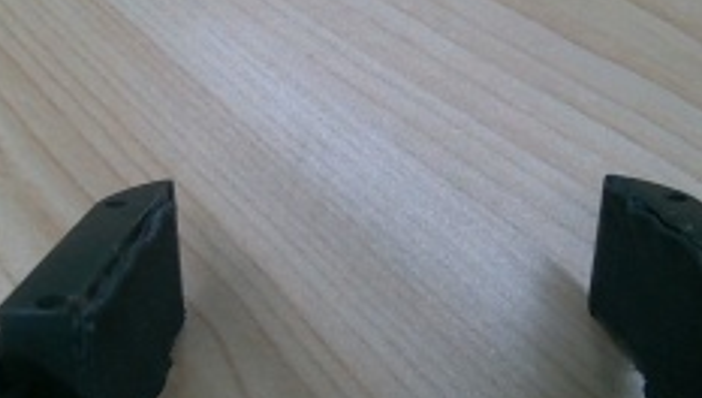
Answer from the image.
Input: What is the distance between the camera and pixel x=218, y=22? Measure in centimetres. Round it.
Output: The depth is 14 cm.
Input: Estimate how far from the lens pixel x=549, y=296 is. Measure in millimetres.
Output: About 109 mm.
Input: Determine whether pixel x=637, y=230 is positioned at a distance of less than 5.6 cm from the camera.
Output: no
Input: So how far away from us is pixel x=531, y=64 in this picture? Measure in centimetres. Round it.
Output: Depth: 13 cm.
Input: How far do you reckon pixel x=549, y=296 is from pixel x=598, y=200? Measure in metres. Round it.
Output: They're about 0.02 m apart.
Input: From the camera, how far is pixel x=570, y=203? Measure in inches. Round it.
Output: The camera is 5 in from pixel x=570, y=203.
